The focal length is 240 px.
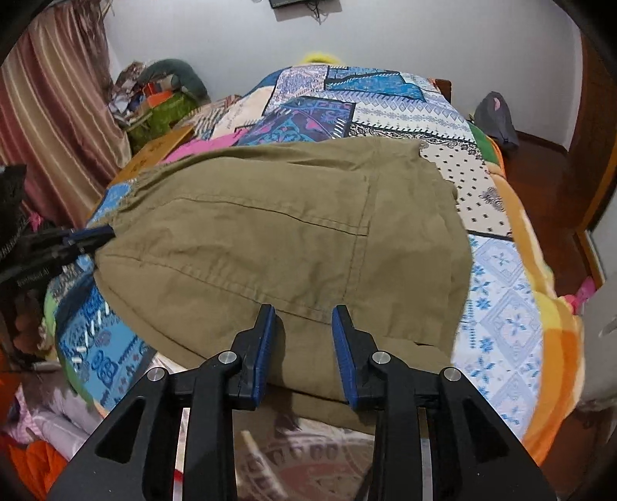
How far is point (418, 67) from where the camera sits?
1.037 m

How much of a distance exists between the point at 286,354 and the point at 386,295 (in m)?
0.067

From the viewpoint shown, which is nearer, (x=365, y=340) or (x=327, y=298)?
(x=365, y=340)

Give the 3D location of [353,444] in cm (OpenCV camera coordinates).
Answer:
(2.6, 9.7, 9.2)

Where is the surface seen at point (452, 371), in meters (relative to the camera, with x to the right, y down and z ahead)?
(0.052, 0.040, 0.063)

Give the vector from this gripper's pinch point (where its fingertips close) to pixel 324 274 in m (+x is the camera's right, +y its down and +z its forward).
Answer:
(0.012, -0.025, 0.007)

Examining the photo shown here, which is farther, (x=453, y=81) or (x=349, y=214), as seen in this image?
(x=453, y=81)

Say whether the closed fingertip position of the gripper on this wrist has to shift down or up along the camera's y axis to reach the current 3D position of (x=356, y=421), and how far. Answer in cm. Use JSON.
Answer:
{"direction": "down", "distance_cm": 4.5}

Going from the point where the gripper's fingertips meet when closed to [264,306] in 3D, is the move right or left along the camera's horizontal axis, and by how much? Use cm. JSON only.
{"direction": "left", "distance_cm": 1.9}

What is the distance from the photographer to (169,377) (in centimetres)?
6.6

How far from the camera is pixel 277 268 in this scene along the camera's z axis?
0.447 ft

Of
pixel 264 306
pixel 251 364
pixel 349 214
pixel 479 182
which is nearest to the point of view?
pixel 251 364

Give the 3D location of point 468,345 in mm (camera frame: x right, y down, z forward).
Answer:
(119, 65, 131)

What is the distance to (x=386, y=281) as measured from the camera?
136 millimetres

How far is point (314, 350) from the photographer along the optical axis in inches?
4.29

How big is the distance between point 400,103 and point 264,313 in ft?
1.526

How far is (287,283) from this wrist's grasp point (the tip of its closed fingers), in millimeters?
23

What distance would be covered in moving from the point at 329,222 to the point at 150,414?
0.464 feet

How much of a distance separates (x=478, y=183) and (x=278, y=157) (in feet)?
0.876

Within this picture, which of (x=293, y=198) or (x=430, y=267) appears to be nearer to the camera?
(x=430, y=267)

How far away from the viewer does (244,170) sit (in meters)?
0.193

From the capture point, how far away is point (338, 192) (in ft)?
0.584

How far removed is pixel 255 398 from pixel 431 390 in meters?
0.057

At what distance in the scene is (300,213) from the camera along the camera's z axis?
158 mm

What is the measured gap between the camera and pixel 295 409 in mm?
99

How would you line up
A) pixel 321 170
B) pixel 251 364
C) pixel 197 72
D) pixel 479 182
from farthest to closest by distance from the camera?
pixel 197 72, pixel 479 182, pixel 321 170, pixel 251 364
